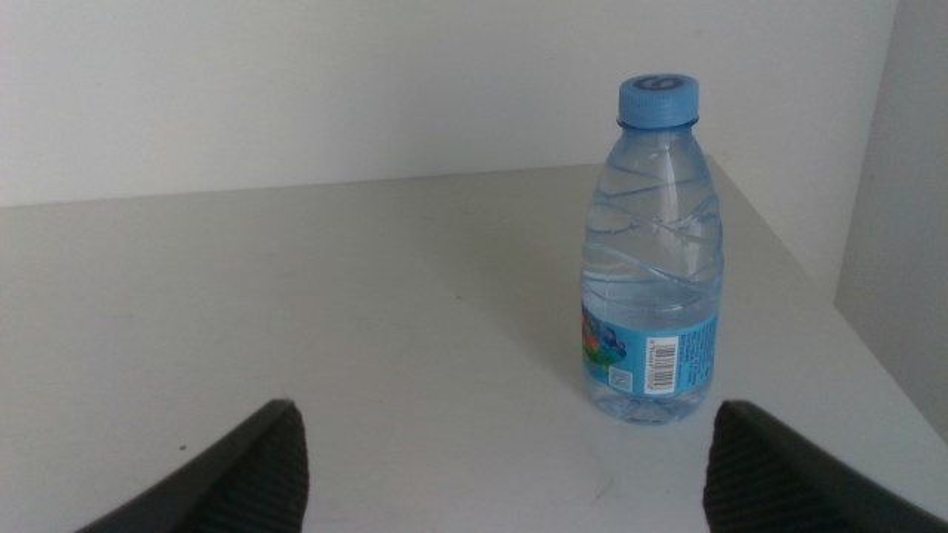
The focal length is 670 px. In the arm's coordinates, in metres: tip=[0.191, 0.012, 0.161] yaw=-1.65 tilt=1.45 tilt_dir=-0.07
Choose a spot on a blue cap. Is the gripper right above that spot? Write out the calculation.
Blue cap: at (656, 95)
Where the gripper would land: below the image
Gap right in the image ~ 0.066 m
Gap up in the image ~ 0.177 m
Image right, in the arm's axes = (cos(yaw), sin(yaw)) = (cos(-1.65), sin(-1.65)) = (-0.079, -0.997)
Image up, in the arm's axes = (-sin(yaw), cos(yaw)) = (0.997, -0.079)
Move = gap right * image right + gap up * image up = 0.066 * (-0.079, -0.997) + 0.177 * (0.997, -0.079) = (0.171, -0.080) m
Goal = tip + move = (0.191, 0.012) + (0.171, -0.080) = (0.362, -0.068) m
Length of the move = sqrt(0.171**2 + (-0.080)**2) = 0.189 m
Lined up (within 0.02 m)? 0.189 >= 0.02, so no
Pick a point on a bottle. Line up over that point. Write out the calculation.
Bottle: at (653, 253)
Where the gripper would land: below the image
Gap right in the image ~ 0.068 m
Gap up in the image ~ 0.177 m
Image right, in the arm's axes = (cos(yaw), sin(yaw)) = (cos(-1.65), sin(-1.65)) = (-0.079, -0.997)
Image up, in the arm's axes = (-sin(yaw), cos(yaw)) = (0.997, -0.079)
Move = gap right * image right + gap up * image up = 0.068 * (-0.079, -0.997) + 0.177 * (0.997, -0.079) = (0.171, -0.082) m
Goal = tip + move = (0.191, 0.012) + (0.171, -0.082) = (0.362, -0.070) m
Length of the move = sqrt(0.171**2 + (-0.082)**2) = 0.190 m
Already lined up (within 0.02 m)? 0.190 >= 0.02, so no
